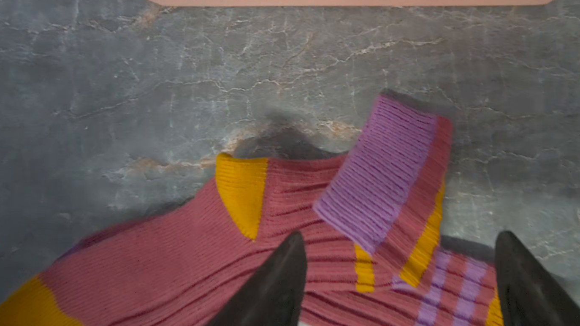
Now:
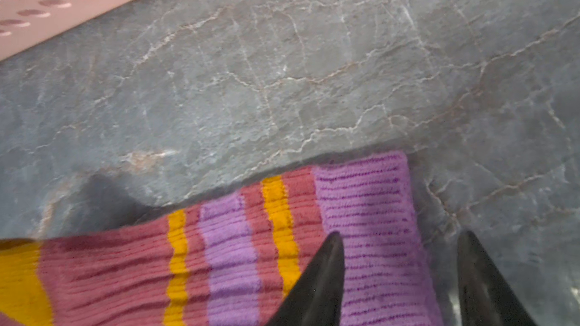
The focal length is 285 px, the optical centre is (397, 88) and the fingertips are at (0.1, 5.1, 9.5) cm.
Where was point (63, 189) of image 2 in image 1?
[253, 130]
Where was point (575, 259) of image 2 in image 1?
out of view
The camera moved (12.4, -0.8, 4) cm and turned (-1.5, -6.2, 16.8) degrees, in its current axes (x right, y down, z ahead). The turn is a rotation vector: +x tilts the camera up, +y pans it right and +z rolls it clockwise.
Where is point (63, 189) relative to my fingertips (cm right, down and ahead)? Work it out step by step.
Same point in image 1: (253, 130)
Lens distortion: small
Corrected for the turn = (253, 130) rotated by (1.5, 6.2, -16.8) degrees = (306, 154)
Disparity in x = 306 - 63 = 243 px
Pixels from centre = 306 - 397 = -91 px
Depth = (focal length · move right - pixels from centre · move ahead) / disparity = (285 · 12.4 - (-91) · 4) / 243 = (3534 - (-364)) / 243 = 3898 / 243 = 16.0 cm
Right of the camera ≈ -18.9 cm
Down from the camera ≈ 5.3 cm
From the fingertips = (right, down, depth) - fingertips = (-18.9, 5.3, 16.0) - (0.1, 5.1, 9.5) = (-19.0, 0.2, 6.5) cm
Between the fingers? no
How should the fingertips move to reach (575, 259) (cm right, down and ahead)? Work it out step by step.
Same point in image 1: out of view, so can't triangulate
Depth by eye ≈ 9.9 cm
Right of the camera ≈ 6.2 cm
Down from the camera ≈ 5.6 cm
From the fingertips = (right, down, depth) - fingertips = (6.2, 5.6, 9.9) - (0.1, 5.1, 9.5) = (6.1, 0.5, 0.4) cm
Between the fingers? no
